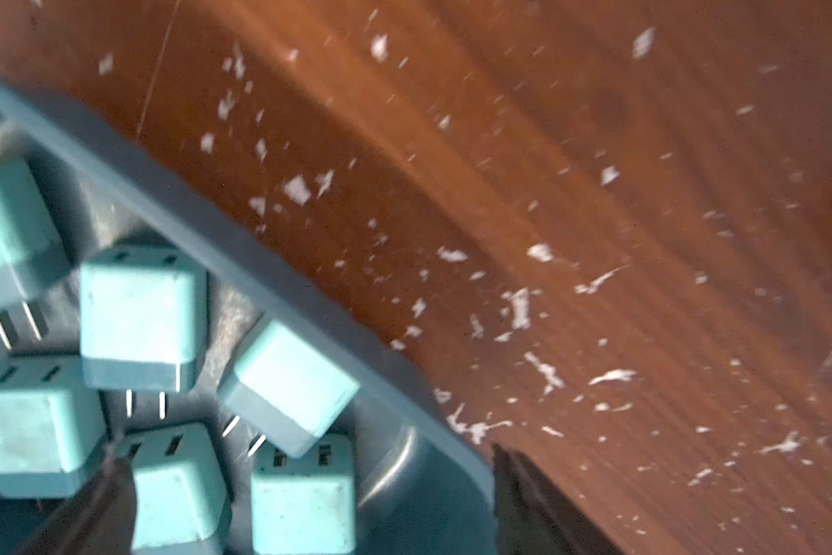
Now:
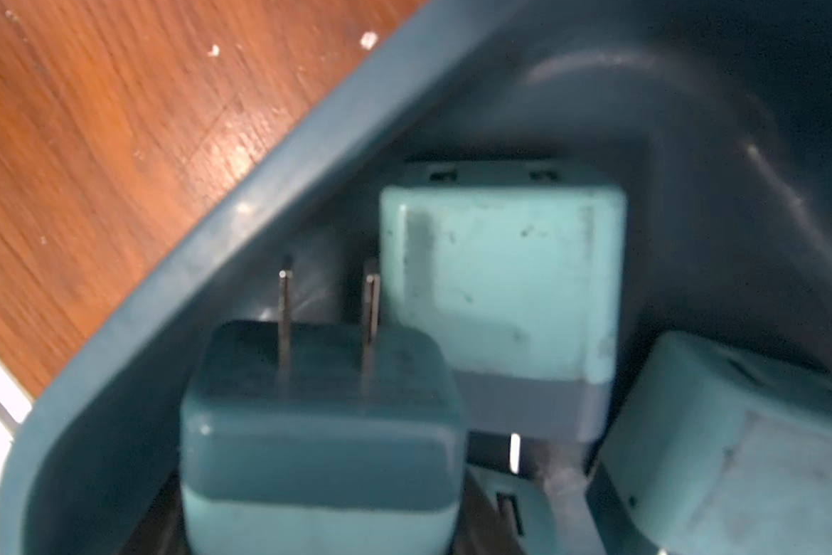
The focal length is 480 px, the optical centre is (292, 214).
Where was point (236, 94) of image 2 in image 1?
out of view
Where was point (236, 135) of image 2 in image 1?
out of view
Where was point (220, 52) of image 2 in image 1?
out of view
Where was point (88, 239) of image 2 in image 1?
out of view
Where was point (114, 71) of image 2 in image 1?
out of view
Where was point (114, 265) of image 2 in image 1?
out of view
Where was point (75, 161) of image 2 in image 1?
out of view
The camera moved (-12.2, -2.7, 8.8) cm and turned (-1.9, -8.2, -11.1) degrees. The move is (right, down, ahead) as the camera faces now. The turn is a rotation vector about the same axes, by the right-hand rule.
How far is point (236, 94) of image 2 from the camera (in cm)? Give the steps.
Same point in image 1: out of view, so can't triangulate
Estimated depth ≈ 11.4 cm
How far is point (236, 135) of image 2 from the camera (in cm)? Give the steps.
Same point in image 1: out of view, so can't triangulate
Estimated depth ≈ 11.6 cm
